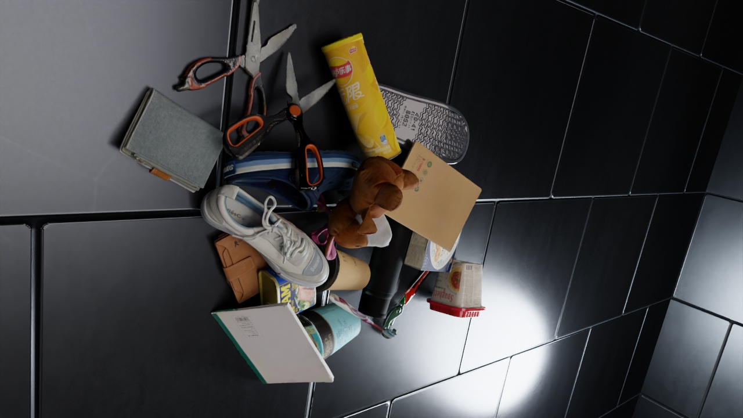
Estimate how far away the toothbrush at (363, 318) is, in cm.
103.4
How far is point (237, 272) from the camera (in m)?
0.90
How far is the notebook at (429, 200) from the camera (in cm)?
102.9
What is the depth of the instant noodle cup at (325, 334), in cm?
102.9
